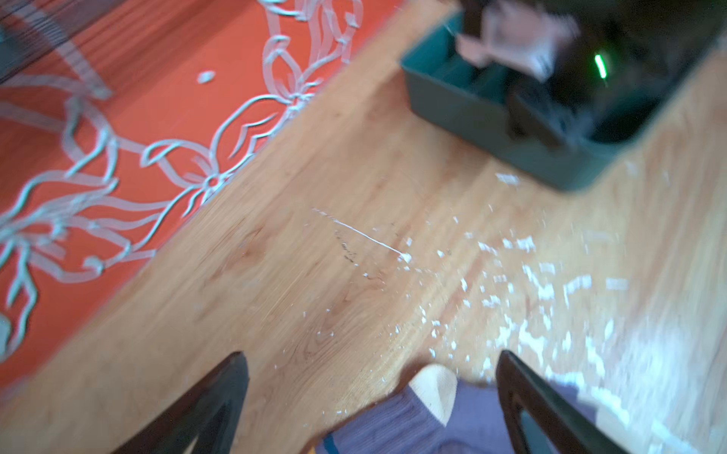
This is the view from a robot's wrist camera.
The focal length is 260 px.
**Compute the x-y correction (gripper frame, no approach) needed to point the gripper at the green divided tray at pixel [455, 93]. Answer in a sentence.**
Aligning the claw with the green divided tray at pixel [455, 93] in the tool frame takes 12.0 cm right and 7.5 cm up.

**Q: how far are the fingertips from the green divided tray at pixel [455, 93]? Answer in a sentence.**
Right now, the green divided tray is 34.2 cm from the gripper tips.

